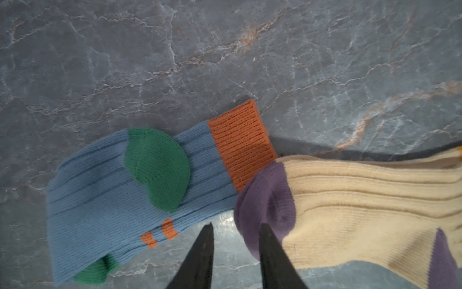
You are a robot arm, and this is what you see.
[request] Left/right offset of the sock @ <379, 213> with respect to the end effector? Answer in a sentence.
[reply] The side-to-side move that centers the gripper on the sock @ <379, 213> is 112 millimeters to the right.
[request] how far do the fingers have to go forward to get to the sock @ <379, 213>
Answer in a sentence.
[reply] The forward offset of the sock @ <379, 213> from the gripper's fingertips along the gripper's axis is 25 millimeters.
